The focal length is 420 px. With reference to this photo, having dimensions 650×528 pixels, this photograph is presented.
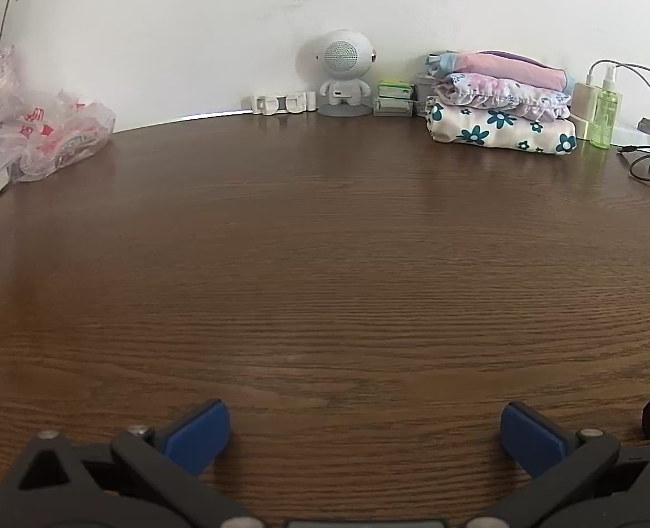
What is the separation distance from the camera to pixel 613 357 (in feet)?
0.546

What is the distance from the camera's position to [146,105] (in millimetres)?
664

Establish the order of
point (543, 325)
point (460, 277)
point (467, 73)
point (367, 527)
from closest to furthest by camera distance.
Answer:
point (367, 527)
point (543, 325)
point (460, 277)
point (467, 73)

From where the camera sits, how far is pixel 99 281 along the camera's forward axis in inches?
9.84

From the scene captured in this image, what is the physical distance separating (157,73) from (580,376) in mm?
736

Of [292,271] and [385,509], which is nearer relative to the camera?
[385,509]

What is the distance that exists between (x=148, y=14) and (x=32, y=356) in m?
0.629

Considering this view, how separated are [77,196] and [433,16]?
1.843 feet

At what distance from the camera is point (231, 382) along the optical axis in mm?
174

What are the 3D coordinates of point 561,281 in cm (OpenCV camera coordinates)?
(14.2, 0.8, 22.3)

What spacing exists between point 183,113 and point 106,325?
0.563m

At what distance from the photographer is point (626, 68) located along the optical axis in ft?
1.784

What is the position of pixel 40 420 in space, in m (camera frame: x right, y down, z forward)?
(-0.138, 0.069, 0.154)

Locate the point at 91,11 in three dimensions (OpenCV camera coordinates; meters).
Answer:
(-0.430, -0.463, 0.562)

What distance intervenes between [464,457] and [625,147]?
1.858ft

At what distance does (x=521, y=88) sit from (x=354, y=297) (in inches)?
13.18

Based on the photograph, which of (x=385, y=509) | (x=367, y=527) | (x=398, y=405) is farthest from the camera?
(x=398, y=405)

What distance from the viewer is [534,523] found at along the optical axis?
53 mm

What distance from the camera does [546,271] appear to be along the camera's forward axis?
0.763 ft

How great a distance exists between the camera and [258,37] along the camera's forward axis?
601mm

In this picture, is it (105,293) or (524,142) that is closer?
(105,293)

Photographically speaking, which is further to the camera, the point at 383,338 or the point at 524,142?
the point at 524,142

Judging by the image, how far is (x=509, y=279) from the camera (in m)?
0.226
